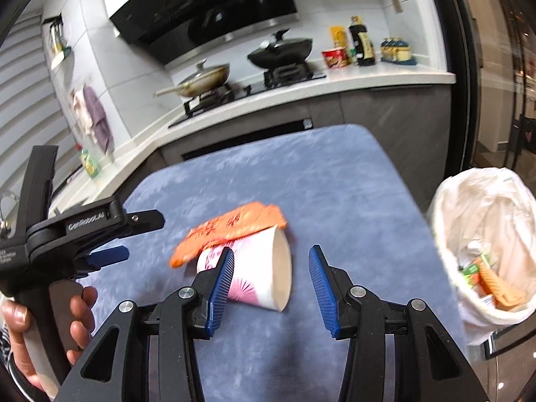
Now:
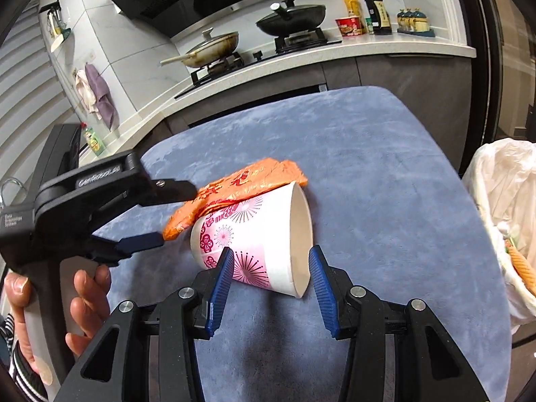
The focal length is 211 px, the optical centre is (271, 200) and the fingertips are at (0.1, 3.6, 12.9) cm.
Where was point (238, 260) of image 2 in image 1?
[234, 284]
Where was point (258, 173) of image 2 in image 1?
[248, 216]
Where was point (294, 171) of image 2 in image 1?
[276, 216]
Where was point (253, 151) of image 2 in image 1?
[243, 190]
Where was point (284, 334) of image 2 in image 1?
[271, 338]
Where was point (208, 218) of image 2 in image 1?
[210, 252]
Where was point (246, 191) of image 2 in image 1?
[240, 231]
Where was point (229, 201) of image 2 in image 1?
[226, 239]
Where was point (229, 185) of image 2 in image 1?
[225, 225]
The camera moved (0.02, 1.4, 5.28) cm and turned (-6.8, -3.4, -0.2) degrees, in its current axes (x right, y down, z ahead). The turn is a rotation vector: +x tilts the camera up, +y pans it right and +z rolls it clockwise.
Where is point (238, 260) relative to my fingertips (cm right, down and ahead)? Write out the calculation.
In image 1: (234, 284)
Lens distortion: too large to triangulate
Depth by eye ≈ 13.9 cm
Right of the camera ≈ -2.3 cm
Down from the camera ≈ 4.1 cm
From the fingertips = (right, down, depth) - fingertips = (-2.3, 4.1, 13.9) - (0.1, 3.6, 12.9) = (-2.4, 0.5, 1.0) cm
Between the fingers? maybe
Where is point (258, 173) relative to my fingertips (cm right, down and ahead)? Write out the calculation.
In image 1: (248, 216)
Lens distortion: small
Corrected for the turn = (248, 216) rotated by (6.8, 3.4, 0.2) degrees = (261, 191)
Parallax in y = 191 - 173 = 18 px
Pixels from centre = 191 - 200 = -9 px
Depth = (focal length × move down - pixels from centre × move ahead) / parallax = (211 × 1.4 - (-9) × 5.28) / 18 = (295.4 - (-47.52)) / 18 = 342.92 / 18 = 19.1 cm
Right of the camera = (x - centre x) × depth / focal length = (258 - 271) × 19.1 / 211 = -1.2 cm
Down from the camera = (y - centre y) × depth / focal length = (173 - 200) × 19.1 / 211 = -2.4 cm
From the fingertips = (right, down, depth) - fingertips = (-1.2, -2.4, 19.1) - (0.1, 3.6, 12.9) = (-1.3, -6.0, 6.2) cm
Between the fingers? no
